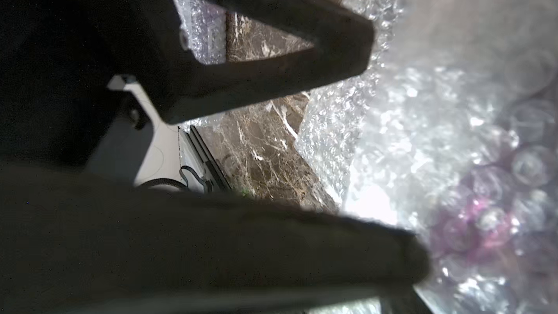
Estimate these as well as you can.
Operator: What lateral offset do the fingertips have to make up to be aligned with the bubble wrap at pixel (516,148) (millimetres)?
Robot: About 93 millimetres right, I think.
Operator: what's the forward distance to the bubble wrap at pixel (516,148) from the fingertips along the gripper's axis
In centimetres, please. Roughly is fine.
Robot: 4 centimetres ahead.
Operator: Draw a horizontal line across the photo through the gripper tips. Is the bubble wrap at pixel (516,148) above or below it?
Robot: The bubble wrap at pixel (516,148) appears above the gripper tips in the photo.
